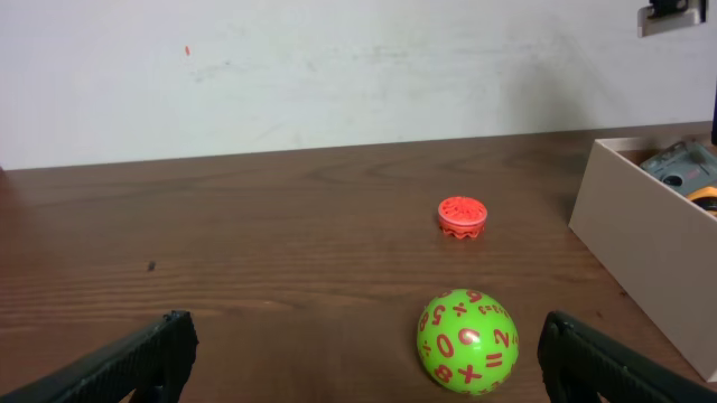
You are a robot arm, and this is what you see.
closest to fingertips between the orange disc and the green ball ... green ball
